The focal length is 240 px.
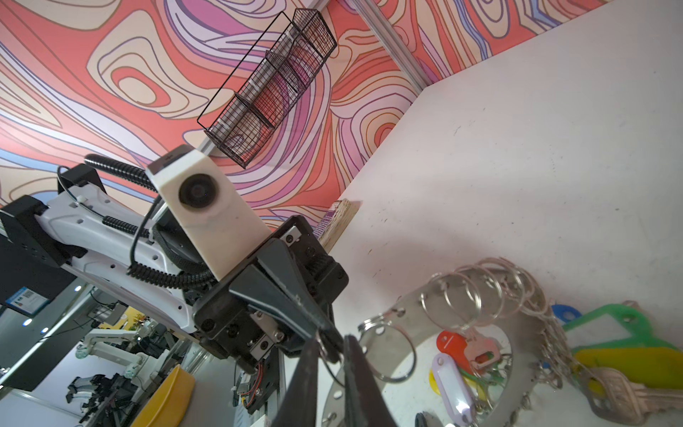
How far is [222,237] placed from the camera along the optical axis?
16.5 centimetres

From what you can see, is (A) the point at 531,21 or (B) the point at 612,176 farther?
(A) the point at 531,21

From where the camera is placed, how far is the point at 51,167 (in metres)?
0.578

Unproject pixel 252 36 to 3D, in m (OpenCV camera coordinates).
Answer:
(-0.204, -0.434, 0.631)

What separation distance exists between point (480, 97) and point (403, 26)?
1.174ft

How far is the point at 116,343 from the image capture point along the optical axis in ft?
3.368

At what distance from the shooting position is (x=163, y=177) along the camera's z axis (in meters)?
0.134

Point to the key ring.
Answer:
(525,332)

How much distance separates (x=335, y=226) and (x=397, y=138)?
0.989 feet

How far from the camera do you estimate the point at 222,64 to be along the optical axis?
0.625m

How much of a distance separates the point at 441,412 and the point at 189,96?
76.0cm

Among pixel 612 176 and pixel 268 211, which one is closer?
pixel 612 176

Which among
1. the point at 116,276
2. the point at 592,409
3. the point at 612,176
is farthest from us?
the point at 116,276

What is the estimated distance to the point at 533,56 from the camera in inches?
16.03

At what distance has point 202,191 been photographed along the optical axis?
14.5cm

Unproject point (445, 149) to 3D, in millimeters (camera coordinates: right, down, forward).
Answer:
(211, -107, 435)

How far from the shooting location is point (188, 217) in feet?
0.470

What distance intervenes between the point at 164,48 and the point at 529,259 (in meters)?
0.814
